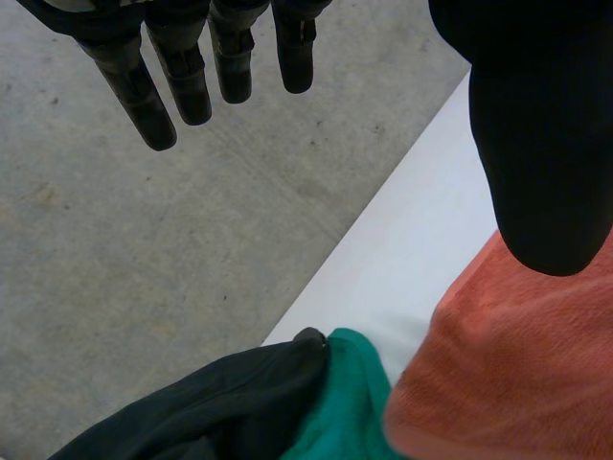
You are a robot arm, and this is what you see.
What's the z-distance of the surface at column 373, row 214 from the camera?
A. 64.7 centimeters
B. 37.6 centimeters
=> A
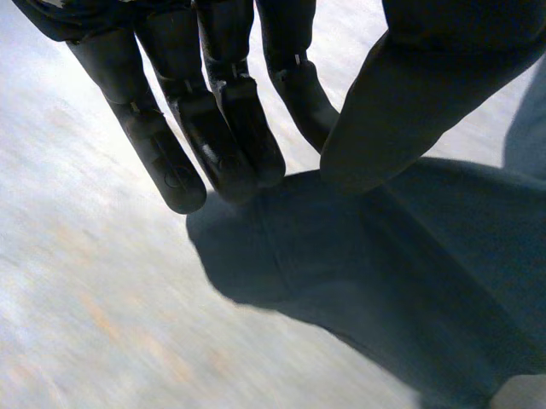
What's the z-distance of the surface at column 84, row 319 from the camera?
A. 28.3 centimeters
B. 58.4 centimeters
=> B
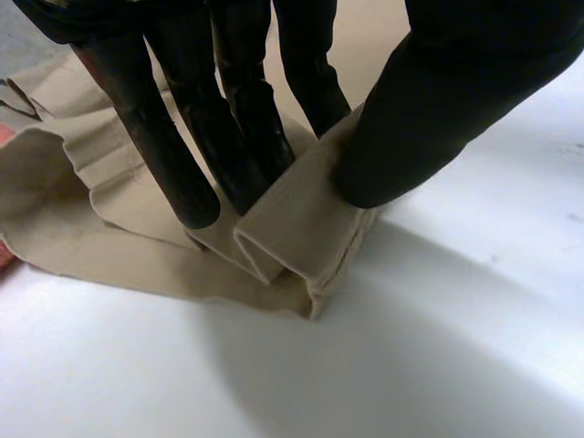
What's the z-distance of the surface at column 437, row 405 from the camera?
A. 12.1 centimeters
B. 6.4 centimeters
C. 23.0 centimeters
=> A
